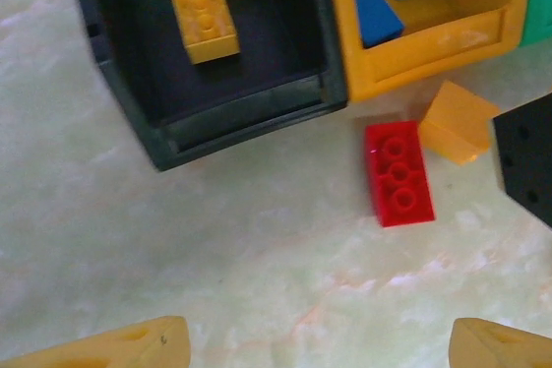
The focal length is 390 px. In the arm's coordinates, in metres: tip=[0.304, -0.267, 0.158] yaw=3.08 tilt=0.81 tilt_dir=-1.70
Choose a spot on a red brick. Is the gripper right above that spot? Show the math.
Red brick: at (398, 173)
Going straight down, the gripper lands at: (302, 310)
Error right in the image ≈ 0.056 m
Error up in the image ≈ 0.081 m
Image right, in the arm's axes = (cos(yaw), sin(yaw)) = (cos(3.08), sin(3.08)) = (-0.998, 0.062)
Image up, in the arm's axes = (-sin(yaw), cos(yaw)) = (-0.062, -0.998)
Move = error right · image right + error up · image up = 0.056 · (-0.998, 0.062) + 0.081 · (-0.062, -0.998) = (-0.061, -0.077) m
Goal = tip + move = (0.304, -0.267) + (-0.061, -0.077) = (0.243, -0.344) m
Distance to move = √((-0.061)² + (-0.077)²) = 0.098 m
Lined up (within 0.02 m)? 0.098 ≥ 0.02, so no
